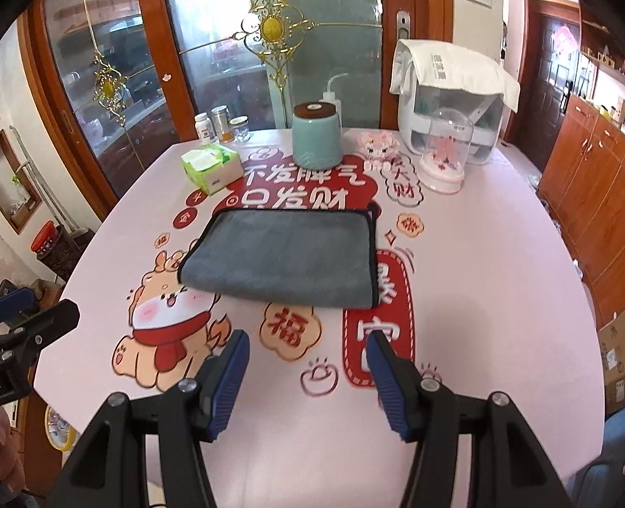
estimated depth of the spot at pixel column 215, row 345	311 millimeters
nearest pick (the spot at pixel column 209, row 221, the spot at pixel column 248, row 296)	the spot at pixel column 248, row 296
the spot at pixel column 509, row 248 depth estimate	379 millimeters
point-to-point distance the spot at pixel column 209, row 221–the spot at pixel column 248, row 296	210 millimeters
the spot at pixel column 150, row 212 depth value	518 millimeters
